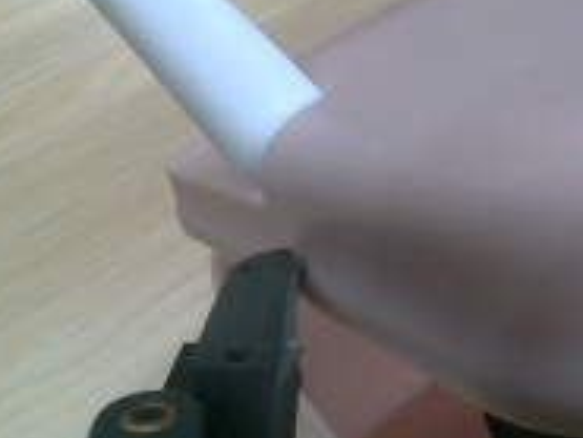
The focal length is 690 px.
Out of the spot at pixel (445, 423) and the spot at pixel (527, 304), closest to the camera is the spot at pixel (527, 304).
From where the picture was taken, the spot at pixel (467, 222) is about seven centimetres away.
As far as I can tell, the spot at pixel (111, 338) is thirty-one centimetres from the camera.
The distance separating the spot at pixel (527, 304) and the spot at pixel (445, 423) is roughly twenty-four centimetres.
The camera's distance to the spot at pixel (39, 338) comes out to thirty-one centimetres.
The 3D distance between the spot at pixel (36, 184) and the spot at pixel (467, 222) comes to thirty centimetres.
In camera coordinates, the spot at pixel (181, 250) has a depth of thirty-three centimetres.
Between the spot at pixel (39, 338) and the spot at pixel (181, 250), the distance is seven centimetres.
